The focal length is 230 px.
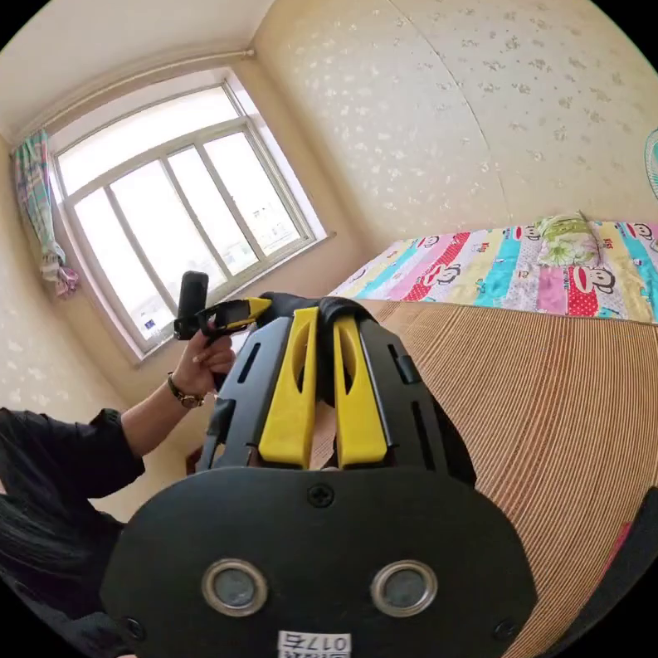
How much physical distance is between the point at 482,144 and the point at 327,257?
1358mm

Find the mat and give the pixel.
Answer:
(585,409)

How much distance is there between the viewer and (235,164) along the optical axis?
5.022ft

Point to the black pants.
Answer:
(333, 316)

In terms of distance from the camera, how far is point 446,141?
3.141 feet

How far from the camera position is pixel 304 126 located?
4.981 ft

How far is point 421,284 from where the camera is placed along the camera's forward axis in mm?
1003

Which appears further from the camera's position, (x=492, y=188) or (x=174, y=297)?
(x=174, y=297)

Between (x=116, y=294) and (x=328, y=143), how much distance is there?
1.948 metres

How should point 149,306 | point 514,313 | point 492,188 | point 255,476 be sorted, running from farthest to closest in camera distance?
point 149,306
point 492,188
point 514,313
point 255,476

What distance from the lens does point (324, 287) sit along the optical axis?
185.9 cm

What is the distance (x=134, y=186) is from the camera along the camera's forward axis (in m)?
1.150

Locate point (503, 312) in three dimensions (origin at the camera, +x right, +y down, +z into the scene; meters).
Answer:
(0.546, -0.045, 0.614)

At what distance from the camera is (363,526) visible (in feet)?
0.135

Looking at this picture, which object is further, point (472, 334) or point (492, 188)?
point (492, 188)

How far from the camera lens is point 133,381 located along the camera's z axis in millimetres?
1247

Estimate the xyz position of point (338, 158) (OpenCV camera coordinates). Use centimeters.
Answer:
(8.3, -134.5, 155.8)

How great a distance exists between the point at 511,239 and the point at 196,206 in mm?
2034

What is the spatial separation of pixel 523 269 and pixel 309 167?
1.742 m
